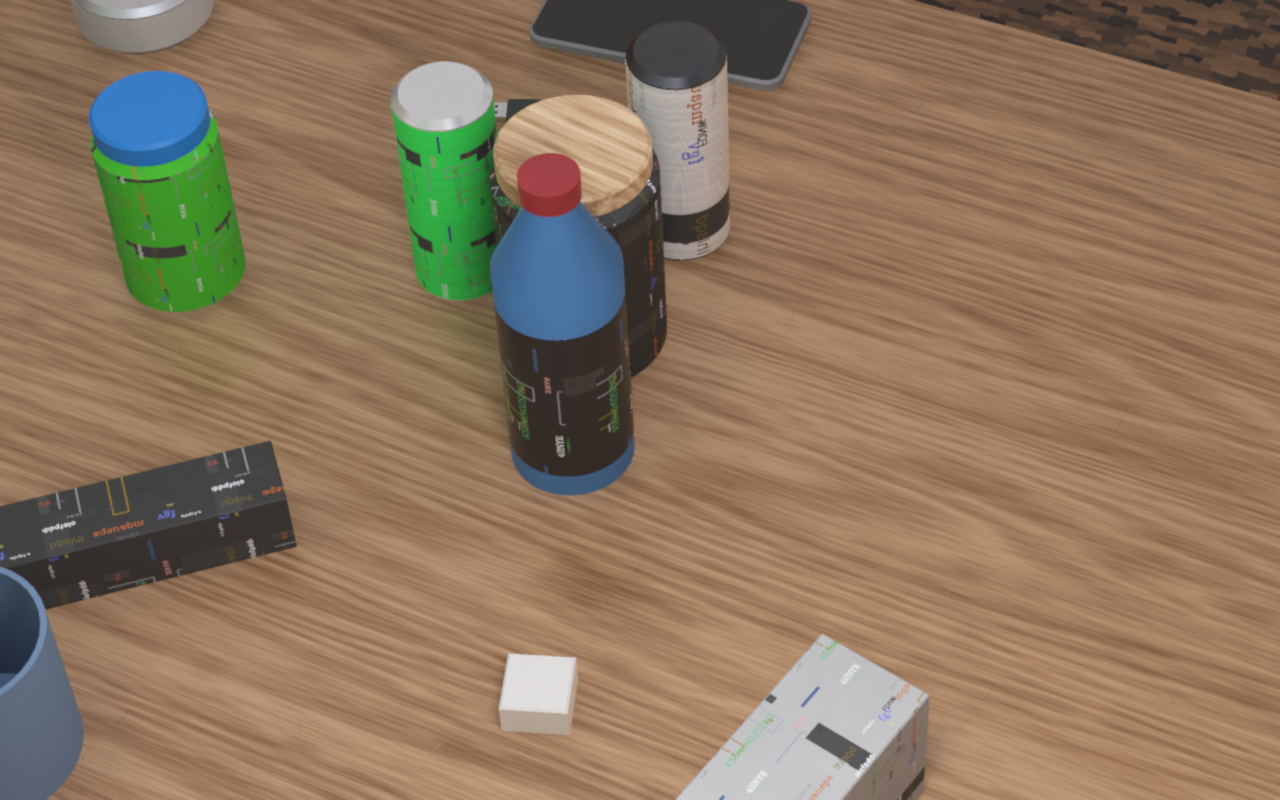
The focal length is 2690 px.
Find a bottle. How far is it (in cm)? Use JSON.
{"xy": [562, 335], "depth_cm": 129.3}
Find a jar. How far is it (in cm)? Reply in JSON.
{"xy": [166, 191], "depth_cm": 140.7}
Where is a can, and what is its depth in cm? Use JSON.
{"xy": [447, 176], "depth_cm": 140.2}
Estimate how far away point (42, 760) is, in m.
1.252
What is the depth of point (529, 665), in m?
1.286
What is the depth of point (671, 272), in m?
1.486
